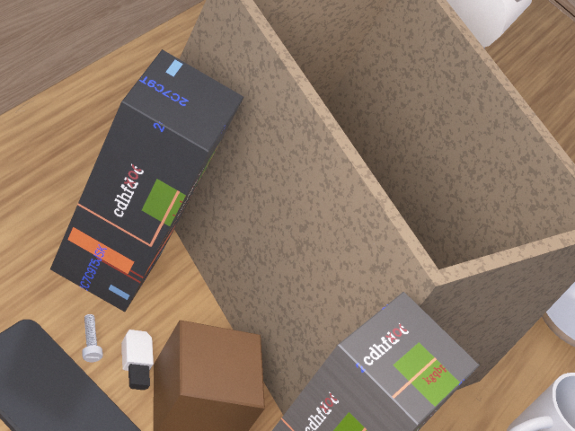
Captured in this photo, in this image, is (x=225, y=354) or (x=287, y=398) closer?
(x=225, y=354)

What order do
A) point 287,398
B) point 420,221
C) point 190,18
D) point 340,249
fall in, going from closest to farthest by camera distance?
point 340,249 → point 287,398 → point 420,221 → point 190,18

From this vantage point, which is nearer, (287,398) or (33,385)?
(33,385)

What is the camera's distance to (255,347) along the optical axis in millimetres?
898

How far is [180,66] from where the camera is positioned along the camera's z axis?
2.820ft

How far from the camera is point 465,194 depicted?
3.324 feet

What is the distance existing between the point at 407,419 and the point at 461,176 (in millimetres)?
337

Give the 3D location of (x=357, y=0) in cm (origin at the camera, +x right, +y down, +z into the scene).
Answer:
(5.9, -18.1, 101.8)

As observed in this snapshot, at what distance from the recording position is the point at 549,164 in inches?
36.88

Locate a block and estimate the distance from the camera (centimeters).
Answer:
(207, 380), 86.2 centimeters

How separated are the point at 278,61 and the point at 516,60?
59.5 cm

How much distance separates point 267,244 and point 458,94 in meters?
0.212

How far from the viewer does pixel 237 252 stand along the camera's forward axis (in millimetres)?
959

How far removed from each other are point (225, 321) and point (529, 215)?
26.0 centimetres

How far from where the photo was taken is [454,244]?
103.5 centimetres

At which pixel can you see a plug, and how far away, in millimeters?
(137, 358), 913 millimeters

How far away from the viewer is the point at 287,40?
1013 mm

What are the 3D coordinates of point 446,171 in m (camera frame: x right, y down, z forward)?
(0.135, -0.038, 1.026)

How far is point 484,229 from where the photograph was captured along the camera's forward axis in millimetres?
1004
